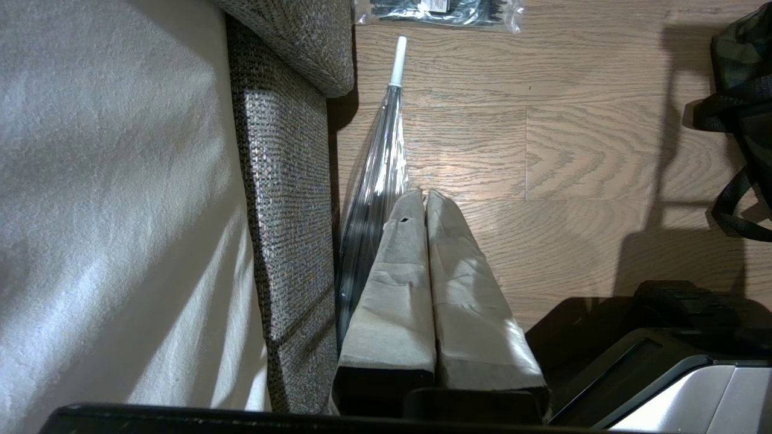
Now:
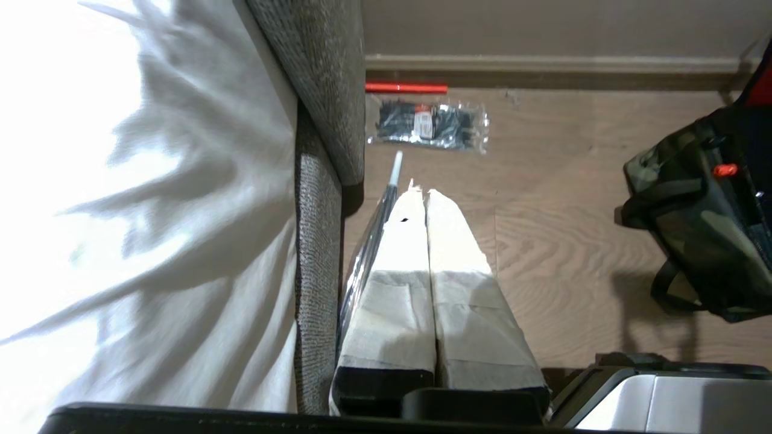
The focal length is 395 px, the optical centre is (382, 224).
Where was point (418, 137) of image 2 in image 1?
[428, 12]
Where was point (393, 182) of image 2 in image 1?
[395, 82]
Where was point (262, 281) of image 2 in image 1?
[176, 377]
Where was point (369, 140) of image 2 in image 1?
[361, 20]
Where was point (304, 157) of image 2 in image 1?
[249, 95]
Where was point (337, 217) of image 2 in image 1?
[322, 148]
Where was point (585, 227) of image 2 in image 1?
[642, 131]
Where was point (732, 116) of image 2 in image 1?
out of view
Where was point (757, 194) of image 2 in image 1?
out of view
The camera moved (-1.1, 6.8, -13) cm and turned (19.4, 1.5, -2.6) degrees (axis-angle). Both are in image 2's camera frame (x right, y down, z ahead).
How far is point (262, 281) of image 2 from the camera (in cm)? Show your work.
In image 1: (176, 377)
Lens distortion: small
With the camera's turn undone = (176, 377) rotated by (-19.4, -1.5, 2.6) degrees = (102, 553)
Disparity in y = 553 − 281 = 272 px
Pixels from centre = 553 − 224 = 329 px
Depth = (focal length × move down − pixels from centre × move ahead) ÷ disparity = (395 × 6.8 − 329 × (-13)) ÷ 272 = (2686 − (-4277)) ÷ 272 = 6963 ÷ 272 = 25.6 cm
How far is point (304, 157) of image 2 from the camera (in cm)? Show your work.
In image 1: (249, 95)
Lens distortion: small
With the camera's turn undone = (249, 95) rotated by (-19.4, -1.5, 2.6) degrees = (247, 227)
Disparity in y = 227 − 157 = 70 px
Pixels from centre = 227 − 224 = 3 px
Depth = (focal length × move down − pixels from centre × move ahead) ÷ disparity = (395 × 6.8 − 3 × (-13)) ÷ 70 = (2686 − (-39)) ÷ 70 = 2725 ÷ 70 = 38.9 cm
